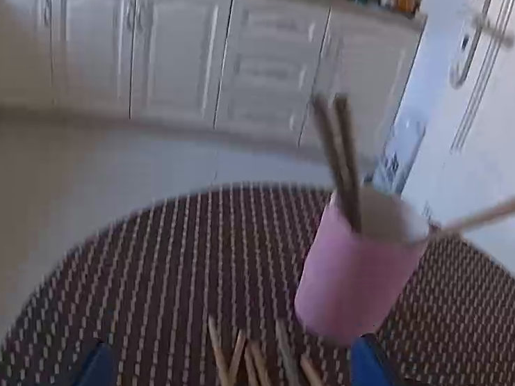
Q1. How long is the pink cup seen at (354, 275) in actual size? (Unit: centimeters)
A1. about 12.3 cm

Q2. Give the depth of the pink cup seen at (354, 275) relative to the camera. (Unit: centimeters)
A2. about 28.6 cm

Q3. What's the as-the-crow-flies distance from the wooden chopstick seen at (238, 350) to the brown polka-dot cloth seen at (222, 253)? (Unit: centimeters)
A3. about 11.1 cm

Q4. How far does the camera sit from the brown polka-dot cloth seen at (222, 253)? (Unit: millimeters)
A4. about 397 mm

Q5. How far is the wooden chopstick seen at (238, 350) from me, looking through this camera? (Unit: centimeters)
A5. about 31.1 cm

